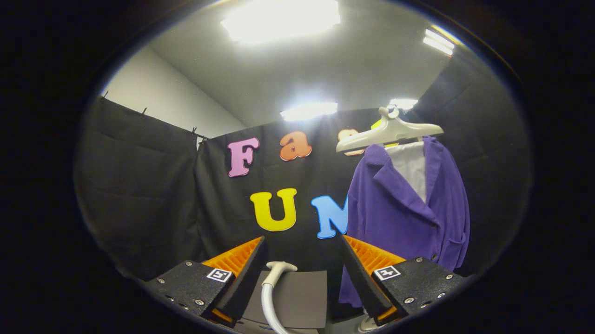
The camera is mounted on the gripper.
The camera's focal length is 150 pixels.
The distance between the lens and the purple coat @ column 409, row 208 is 27.4 centimetres.
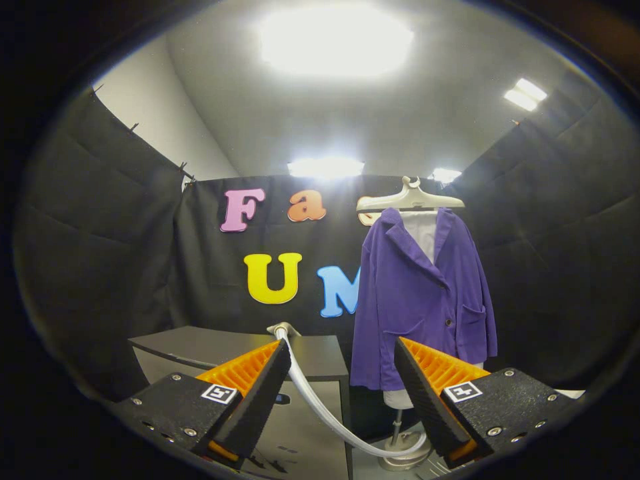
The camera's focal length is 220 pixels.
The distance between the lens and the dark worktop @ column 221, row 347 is 47.1 centimetres.
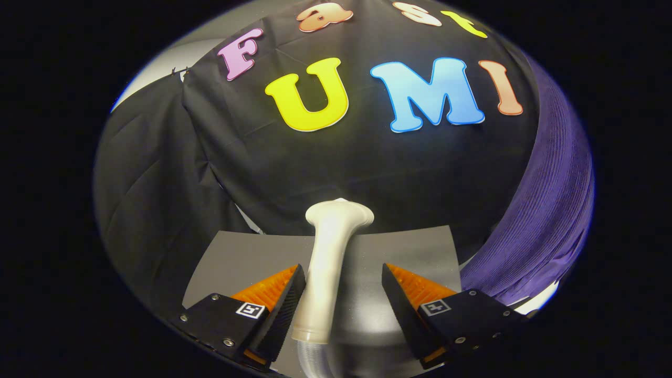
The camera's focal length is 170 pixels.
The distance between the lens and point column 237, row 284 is 25.0 centimetres.
